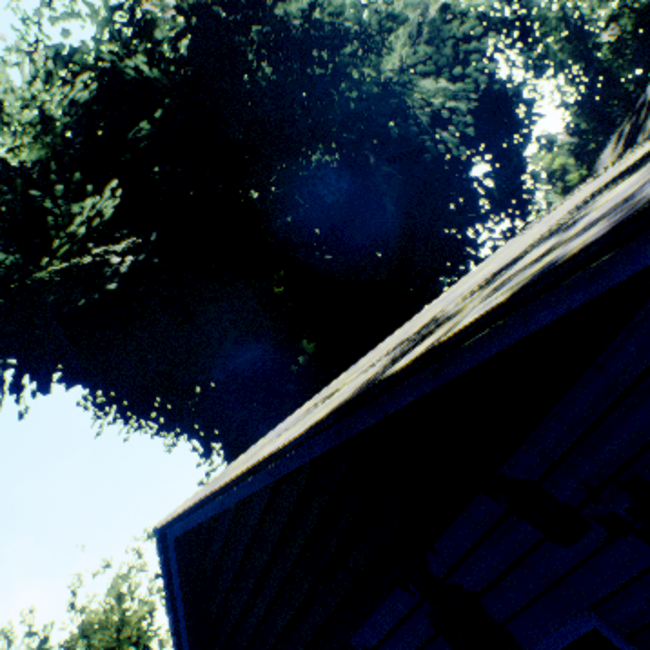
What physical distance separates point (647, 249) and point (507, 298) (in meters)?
0.60

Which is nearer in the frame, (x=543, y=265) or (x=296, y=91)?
(x=543, y=265)

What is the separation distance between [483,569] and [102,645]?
136 feet

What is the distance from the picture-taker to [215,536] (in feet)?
23.3

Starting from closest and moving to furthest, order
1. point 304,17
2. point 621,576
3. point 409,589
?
point 621,576, point 409,589, point 304,17

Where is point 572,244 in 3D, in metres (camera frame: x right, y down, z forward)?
(1.20, -0.41, 2.90)

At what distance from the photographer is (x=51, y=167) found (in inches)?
569

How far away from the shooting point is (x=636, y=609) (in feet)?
12.7

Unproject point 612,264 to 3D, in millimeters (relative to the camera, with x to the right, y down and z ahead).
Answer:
(1200, -268, 2522)

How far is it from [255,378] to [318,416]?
17756 millimetres

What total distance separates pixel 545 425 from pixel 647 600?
1200 mm

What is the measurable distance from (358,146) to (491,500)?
2174 centimetres

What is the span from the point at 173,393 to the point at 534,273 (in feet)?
73.1

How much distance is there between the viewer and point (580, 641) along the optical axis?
1226 centimetres

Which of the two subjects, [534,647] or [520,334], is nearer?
[520,334]

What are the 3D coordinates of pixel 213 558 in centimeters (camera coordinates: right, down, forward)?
(-141, 286, 737)

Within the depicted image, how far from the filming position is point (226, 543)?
6999 mm

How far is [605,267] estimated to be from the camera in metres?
2.55

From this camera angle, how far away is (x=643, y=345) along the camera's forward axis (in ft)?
10.3

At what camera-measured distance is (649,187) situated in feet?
9.21

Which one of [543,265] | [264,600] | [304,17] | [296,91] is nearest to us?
[543,265]

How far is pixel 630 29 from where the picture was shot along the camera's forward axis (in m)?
77.3

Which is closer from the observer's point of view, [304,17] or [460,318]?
[460,318]
